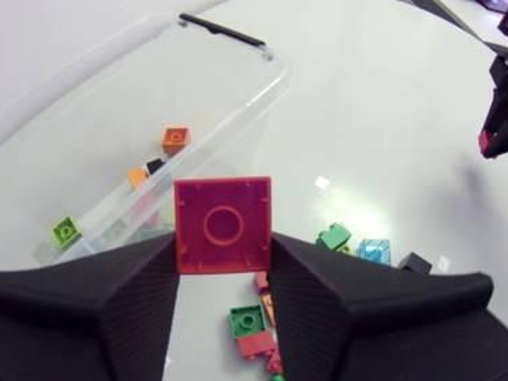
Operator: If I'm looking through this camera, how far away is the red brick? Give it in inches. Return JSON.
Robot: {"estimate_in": 3.9}
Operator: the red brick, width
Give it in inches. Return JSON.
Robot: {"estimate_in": 1.2}
